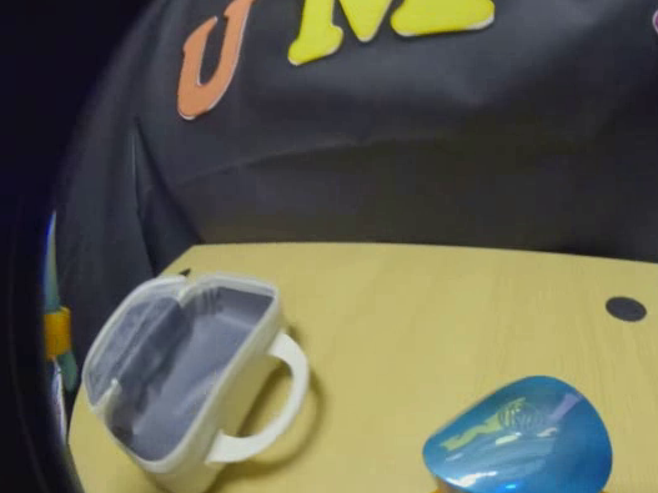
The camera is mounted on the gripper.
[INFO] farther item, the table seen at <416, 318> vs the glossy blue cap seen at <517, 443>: The table
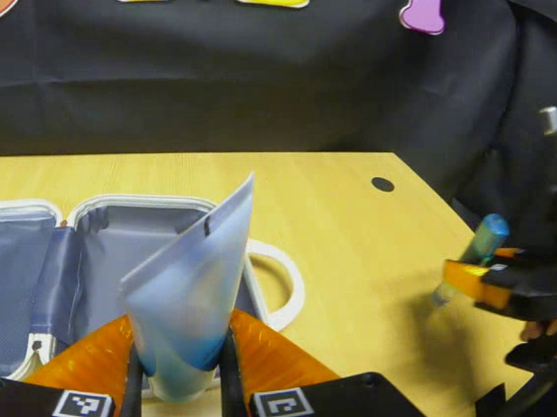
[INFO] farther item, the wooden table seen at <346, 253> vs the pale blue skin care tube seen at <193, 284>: The wooden table
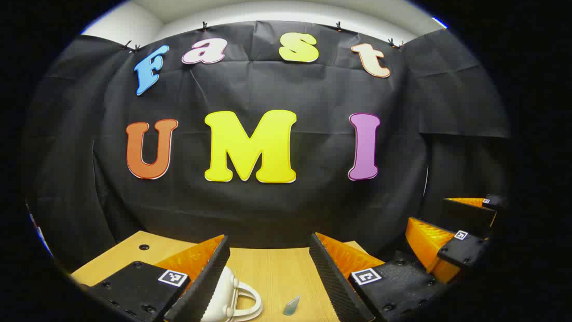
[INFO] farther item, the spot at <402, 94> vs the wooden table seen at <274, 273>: The spot at <402, 94>
